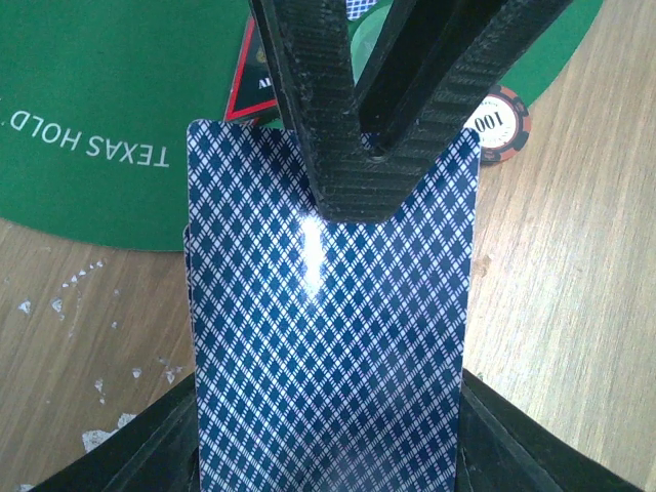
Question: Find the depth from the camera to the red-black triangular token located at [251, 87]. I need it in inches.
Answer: 7.6 in

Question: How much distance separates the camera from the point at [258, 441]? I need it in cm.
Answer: 8.4 cm

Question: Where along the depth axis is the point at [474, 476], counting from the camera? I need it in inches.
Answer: 3.1 in

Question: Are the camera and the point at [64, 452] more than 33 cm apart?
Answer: no

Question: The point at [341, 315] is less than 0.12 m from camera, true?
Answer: yes

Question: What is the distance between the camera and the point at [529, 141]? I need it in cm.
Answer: 19.8 cm

